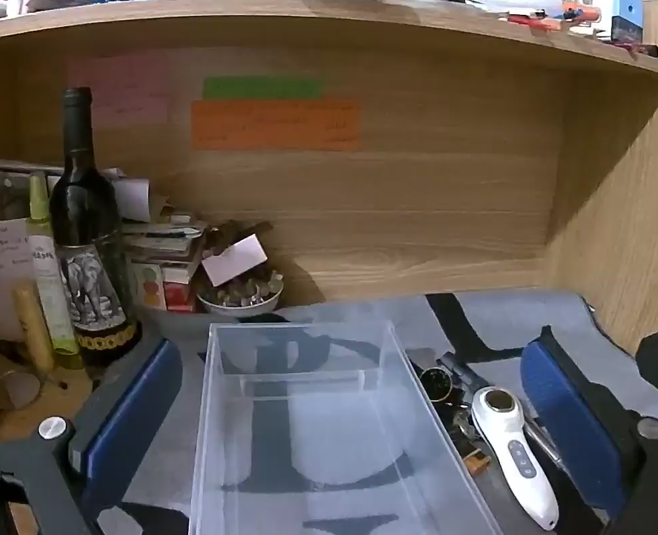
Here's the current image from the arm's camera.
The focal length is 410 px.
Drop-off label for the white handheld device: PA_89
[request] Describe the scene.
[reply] A clear plastic bin sits on a grey and black surface inside a wooden shelf unit, with blue gripper pads on either side. Bottles, a stack of small items and a filled bowl stand to the left, while a white handheld device lies among clutter to the right. Paper notes are stuck to the wooden back panel.
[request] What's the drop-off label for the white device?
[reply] The drop-off label is PA_89.
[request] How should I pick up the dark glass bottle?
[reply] Grip it firmly and keep it upright.
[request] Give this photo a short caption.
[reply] Empty clear bin on a cluttered shelf
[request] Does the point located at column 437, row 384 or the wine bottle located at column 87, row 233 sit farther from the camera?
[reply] The point located at column 437, row 384.
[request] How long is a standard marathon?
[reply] About 42.2 kilometres
